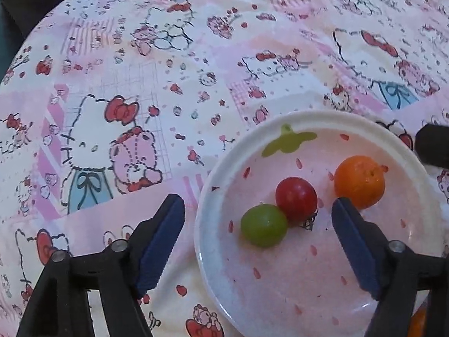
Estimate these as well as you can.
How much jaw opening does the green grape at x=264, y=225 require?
0.031 m
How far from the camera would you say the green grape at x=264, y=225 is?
0.148 m
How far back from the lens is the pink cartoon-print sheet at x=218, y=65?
0.244 m
